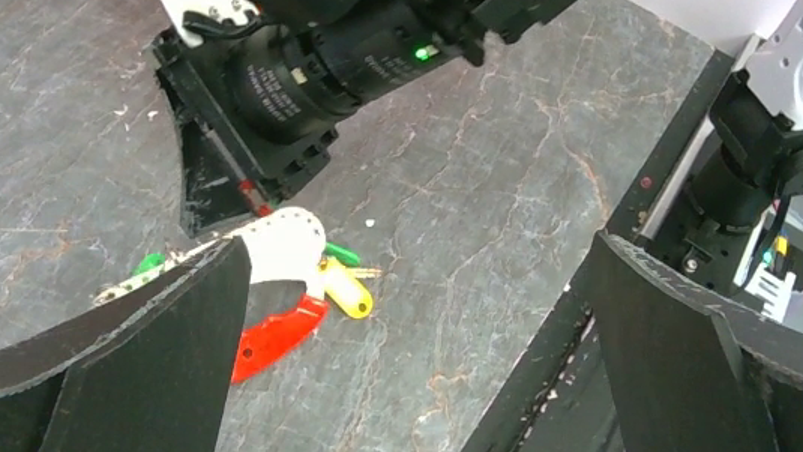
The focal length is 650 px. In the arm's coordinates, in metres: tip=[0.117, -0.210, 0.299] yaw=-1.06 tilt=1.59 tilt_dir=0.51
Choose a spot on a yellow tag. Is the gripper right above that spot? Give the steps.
Yellow tag: pixel (344, 289)
Spot straight below the gripper: below the picture
Error right in the picture ~ -0.005 m
Error up in the picture ~ 0.153 m
Picture right, in the arm's axes = (cos(yaw), sin(yaw)) = (cos(-1.06), sin(-1.06)) = (0.489, -0.872)
Picture up, in the arm's axes = (-sin(yaw), cos(yaw)) = (0.872, 0.489)
Move = error right * picture right + error up * picture up = -0.005 * (0.489, -0.872) + 0.153 * (0.872, 0.489) = (0.131, 0.079) m
Goal = tip + move = (0.117, -0.210) + (0.131, 0.079) = (0.248, -0.131) m
Distance to move = sqrt(0.131**2 + 0.079**2) = 0.153 m
Lined up (within 0.02 m)? 0.153 >= 0.02, so no
